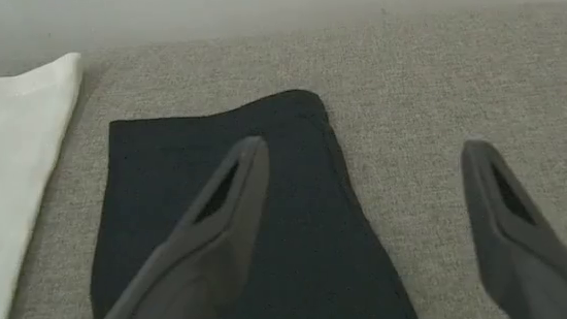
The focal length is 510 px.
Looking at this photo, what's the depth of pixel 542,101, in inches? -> 10.0 in.
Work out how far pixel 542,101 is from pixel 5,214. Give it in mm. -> 267 mm.
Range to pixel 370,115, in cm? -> 26.1 cm.
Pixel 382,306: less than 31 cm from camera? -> Yes.
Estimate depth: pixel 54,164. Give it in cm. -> 26.6 cm.
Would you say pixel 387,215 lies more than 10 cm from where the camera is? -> Yes.
